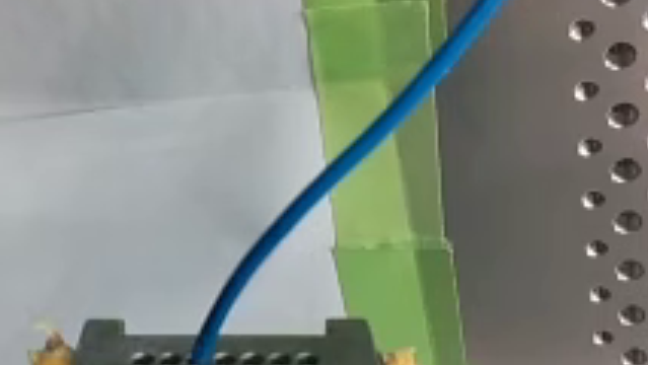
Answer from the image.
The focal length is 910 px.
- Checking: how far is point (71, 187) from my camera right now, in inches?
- 14.5in.
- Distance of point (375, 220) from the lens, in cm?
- 34.1cm.
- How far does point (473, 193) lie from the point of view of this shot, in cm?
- 32.8cm.
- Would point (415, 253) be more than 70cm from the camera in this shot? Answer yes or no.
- No.
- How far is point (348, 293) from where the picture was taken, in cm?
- 36.1cm.
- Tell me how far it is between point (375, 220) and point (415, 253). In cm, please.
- 2.0cm.
